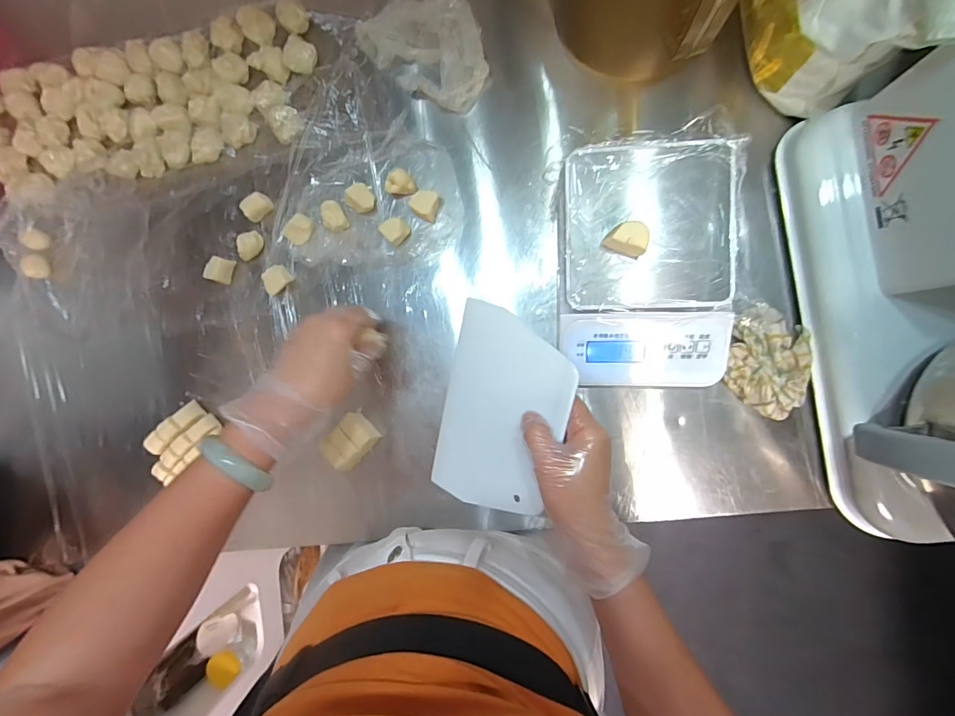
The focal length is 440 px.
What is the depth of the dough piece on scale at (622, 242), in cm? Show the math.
Opposite edges: (602, 240), (649, 240)
Actual size ≈ 4.2 cm
Size in pixels = 649 - 602 = 47 px
Distance = focal length × actual size / size in pixels = 440 × 4.2 / 47 = 39.3 cm
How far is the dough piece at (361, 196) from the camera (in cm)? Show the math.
Opposite edges: (344, 198), (375, 198)
Actual size ≈ 3.4 cm
Size in pixels = 375 - 344 = 31 px
Distance = focal length × actual size / size in pixels = 440 × 3.4 / 31 = 48.3 cm
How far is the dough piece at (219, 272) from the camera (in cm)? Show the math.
Opposite edges: (204, 266), (233, 274)
Actual size ≈ 3.5 cm
Size in pixels = √((233 - 204)² + (274 - 266)²) = 30 px
Distance = focal length × actual size / size in pixels = 440 × 3.5 / 30 = 51.3 cm
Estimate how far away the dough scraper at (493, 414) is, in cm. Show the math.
Opposite edges: (510, 312), (467, 503)
Actual size ≈ 17.7 cm
Size in pixels = √((510 - 467)² + (503 - 312)²) = 196 px
Distance = focal length × actual size / size in pixels = 440 × 17.7 / 196 = 39.7 cm
